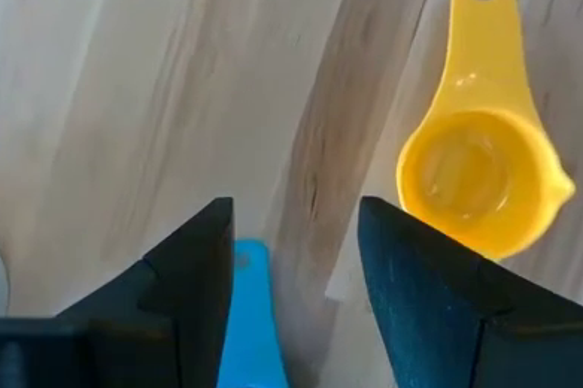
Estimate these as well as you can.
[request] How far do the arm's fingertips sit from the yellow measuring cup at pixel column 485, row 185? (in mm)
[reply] I estimate 182 mm.
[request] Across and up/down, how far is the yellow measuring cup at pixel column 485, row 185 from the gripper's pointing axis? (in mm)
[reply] Shift 110 mm right and 56 mm down.
